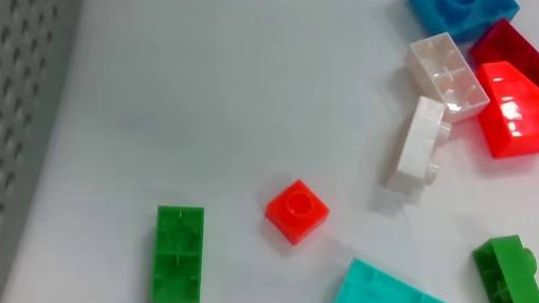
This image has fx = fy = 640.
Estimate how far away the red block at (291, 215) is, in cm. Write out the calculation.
True size ≈ 1.7 cm
Opposite edges: (278, 229), (314, 195)
Size in pixels = √((314 - 278)² + (229 - 195)²) = 50 px
Distance from the camera = focal length × true size / size in pixels = 640 × 1.7 / 50 = 21.8 cm
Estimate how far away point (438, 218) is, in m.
0.220
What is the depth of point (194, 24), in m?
0.255
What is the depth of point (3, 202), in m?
0.187
